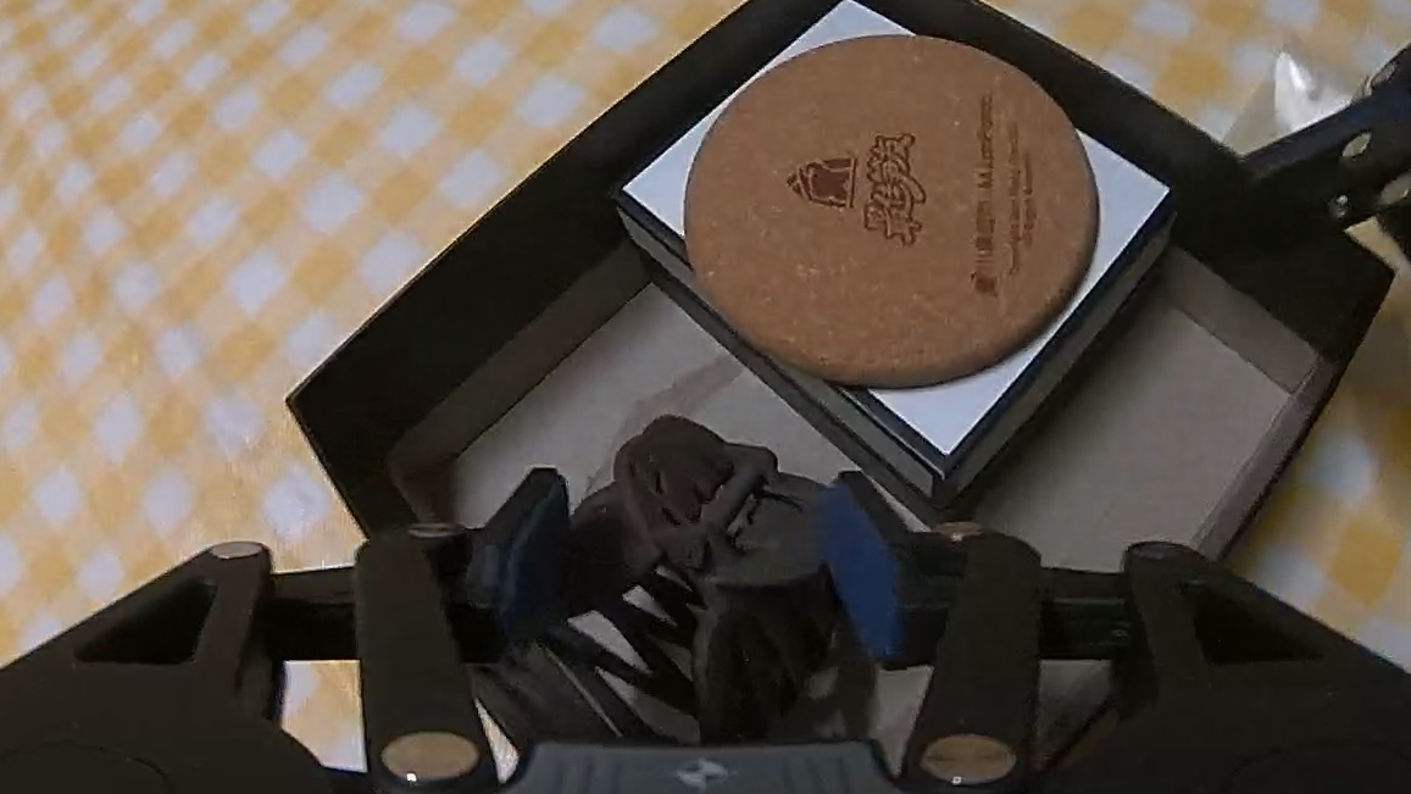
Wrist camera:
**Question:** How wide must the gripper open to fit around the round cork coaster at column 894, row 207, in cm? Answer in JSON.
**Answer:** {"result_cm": 9.5}

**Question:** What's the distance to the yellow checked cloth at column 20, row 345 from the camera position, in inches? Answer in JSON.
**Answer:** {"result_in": 11.6}

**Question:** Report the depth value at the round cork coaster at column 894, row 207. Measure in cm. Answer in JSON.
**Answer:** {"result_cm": 19.9}

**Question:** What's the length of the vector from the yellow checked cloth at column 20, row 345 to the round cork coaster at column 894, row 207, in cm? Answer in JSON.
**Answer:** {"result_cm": 33.5}

